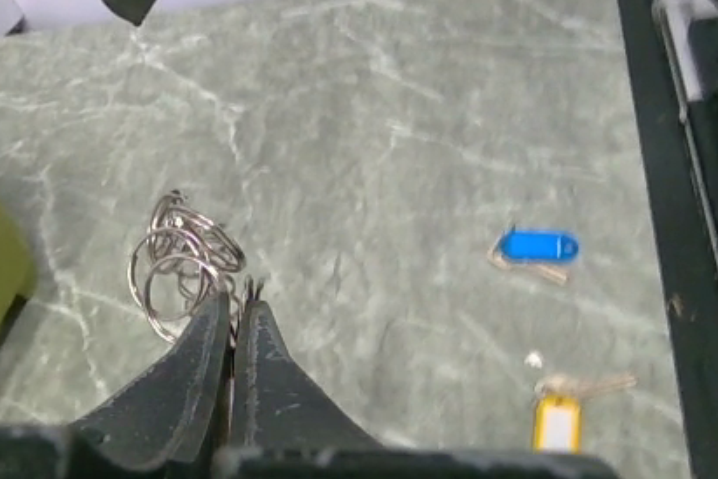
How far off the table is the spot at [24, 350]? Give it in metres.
Its height is 0.000 metres.

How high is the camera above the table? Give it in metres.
The camera is at 0.381 metres.

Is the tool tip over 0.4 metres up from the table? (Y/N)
N

